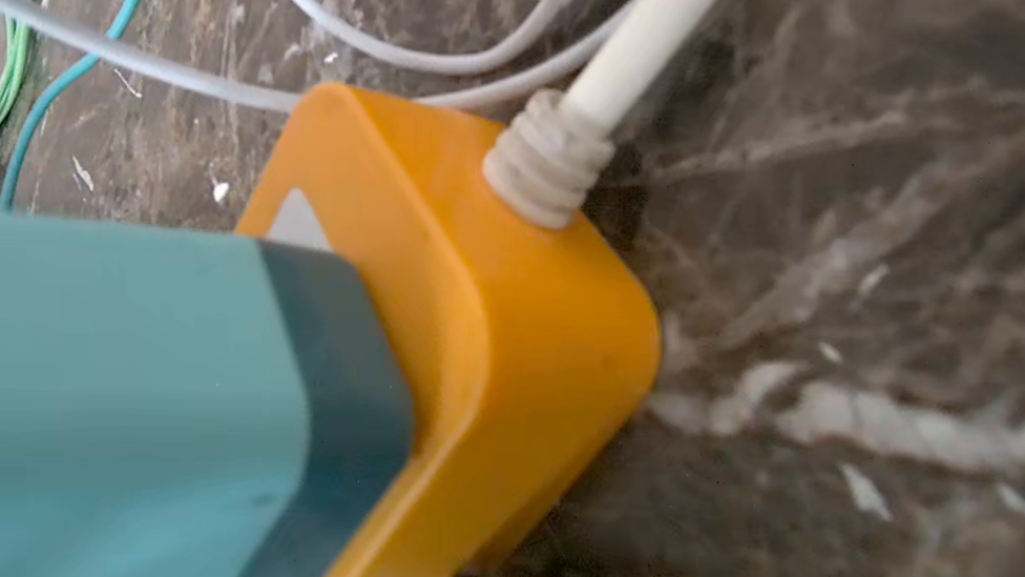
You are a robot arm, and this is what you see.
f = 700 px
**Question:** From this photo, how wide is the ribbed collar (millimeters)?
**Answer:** 12 mm

